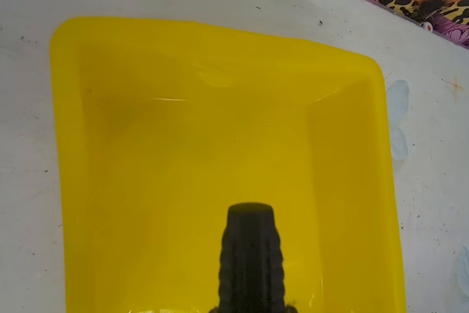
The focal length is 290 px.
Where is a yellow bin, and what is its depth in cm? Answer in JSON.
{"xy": [204, 119], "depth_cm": 20.8}
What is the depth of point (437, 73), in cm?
33.7
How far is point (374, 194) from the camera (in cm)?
18.2
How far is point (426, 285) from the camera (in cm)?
29.7
